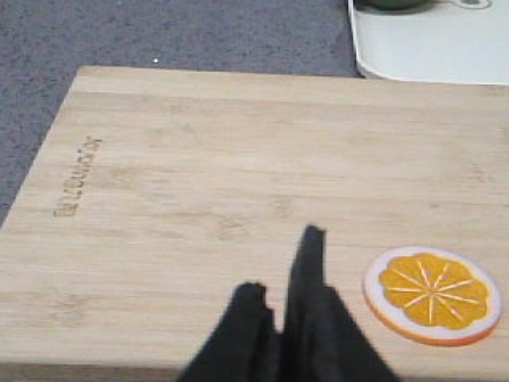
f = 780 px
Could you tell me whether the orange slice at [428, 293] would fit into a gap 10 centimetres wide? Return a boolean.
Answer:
True
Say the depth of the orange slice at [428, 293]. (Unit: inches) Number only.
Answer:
13
